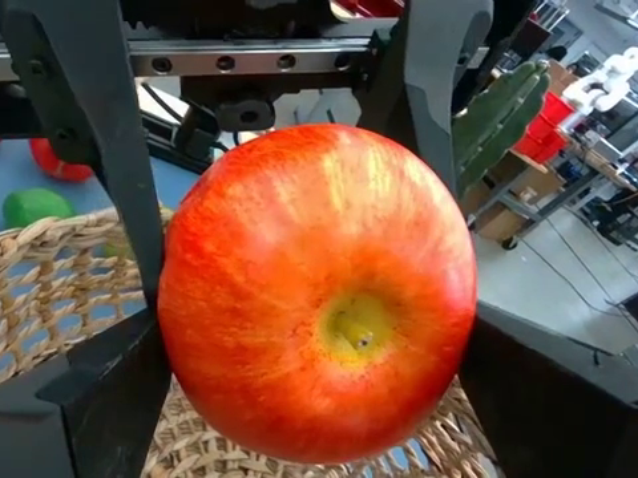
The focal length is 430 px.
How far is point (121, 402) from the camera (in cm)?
7.6
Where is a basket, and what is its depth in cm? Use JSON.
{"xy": [24, 298], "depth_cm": 23.0}
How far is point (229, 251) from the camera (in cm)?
7.9
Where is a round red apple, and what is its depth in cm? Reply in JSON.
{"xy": [317, 280], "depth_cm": 7.9}
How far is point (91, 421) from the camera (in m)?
0.065
